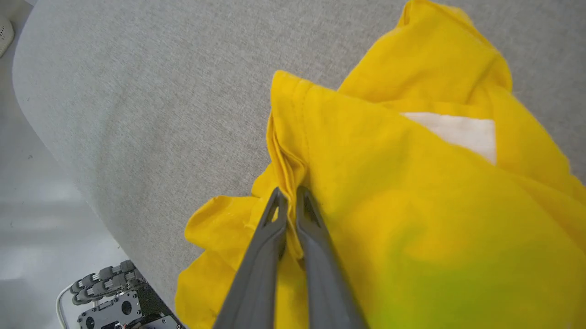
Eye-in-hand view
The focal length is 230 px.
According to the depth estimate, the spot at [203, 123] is 15cm from the camera.
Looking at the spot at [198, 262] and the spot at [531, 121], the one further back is the spot at [198, 262].
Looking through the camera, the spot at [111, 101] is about 18cm away.
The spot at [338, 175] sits 9cm from the camera.
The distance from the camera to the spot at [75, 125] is 21cm.
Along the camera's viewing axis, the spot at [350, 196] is 9cm out.
